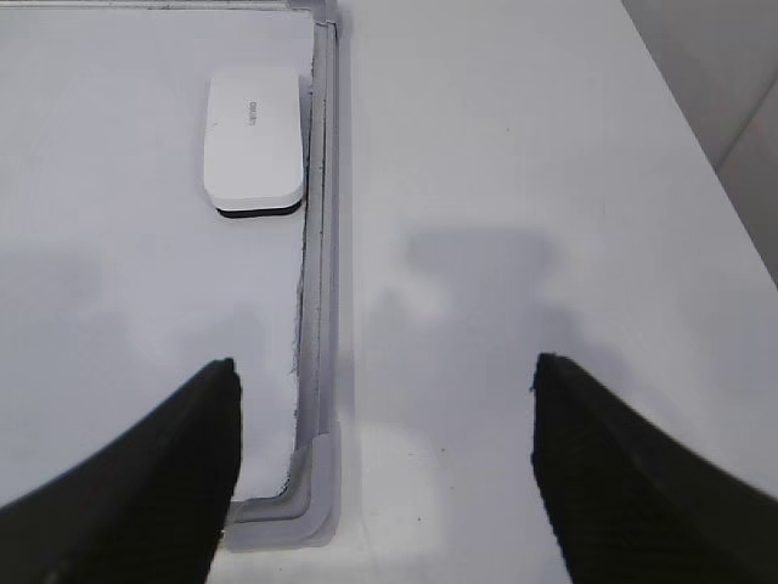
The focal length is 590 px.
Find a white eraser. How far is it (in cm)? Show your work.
Pixel: (252, 173)
Endpoints: (204, 141), (300, 141)
Span in the image = 300 - 204 = 96 px
Physical span ~ 6.3 cm
Distance from the camera = focal length * physical span / span in the image = 590 * 6.3 / 96 = 38.7 cm
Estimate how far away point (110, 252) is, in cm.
37.4
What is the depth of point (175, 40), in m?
0.511
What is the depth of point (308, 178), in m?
0.413
